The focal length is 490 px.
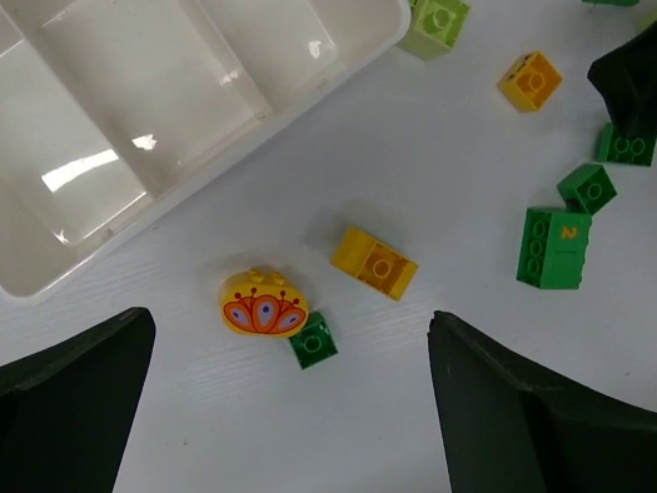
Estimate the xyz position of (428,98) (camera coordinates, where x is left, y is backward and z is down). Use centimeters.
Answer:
(-7.6, -38.5, -11.3)

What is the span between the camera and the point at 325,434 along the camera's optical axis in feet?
1.361

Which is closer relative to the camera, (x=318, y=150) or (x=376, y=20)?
(x=376, y=20)

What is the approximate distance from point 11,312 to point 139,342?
0.849 feet

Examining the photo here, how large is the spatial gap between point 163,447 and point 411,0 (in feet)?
1.243

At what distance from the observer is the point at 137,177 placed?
0.311 meters

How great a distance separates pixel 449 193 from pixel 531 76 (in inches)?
4.07

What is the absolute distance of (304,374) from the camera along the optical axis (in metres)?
0.399

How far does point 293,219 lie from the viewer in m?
0.373

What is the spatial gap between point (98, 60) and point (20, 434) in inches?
11.66

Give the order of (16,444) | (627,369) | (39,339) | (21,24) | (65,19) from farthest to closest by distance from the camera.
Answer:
(627,369) → (39,339) → (65,19) → (21,24) → (16,444)

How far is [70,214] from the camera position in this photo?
1.074 feet

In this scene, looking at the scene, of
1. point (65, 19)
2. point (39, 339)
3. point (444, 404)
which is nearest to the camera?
point (444, 404)

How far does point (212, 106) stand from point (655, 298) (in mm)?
444

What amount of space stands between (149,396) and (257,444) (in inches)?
3.88

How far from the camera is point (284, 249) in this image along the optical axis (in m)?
0.375

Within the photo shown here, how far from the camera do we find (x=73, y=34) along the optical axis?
0.308 metres

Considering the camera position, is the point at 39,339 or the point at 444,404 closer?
the point at 444,404

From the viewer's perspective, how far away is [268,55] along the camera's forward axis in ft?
1.132

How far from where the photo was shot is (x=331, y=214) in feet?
1.248

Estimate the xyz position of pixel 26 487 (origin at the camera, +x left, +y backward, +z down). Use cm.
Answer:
(5.3, -8.2, 4.3)

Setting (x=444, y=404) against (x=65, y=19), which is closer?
(x=444, y=404)

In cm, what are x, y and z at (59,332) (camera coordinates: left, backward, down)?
(19.4, -34.1, 6.2)
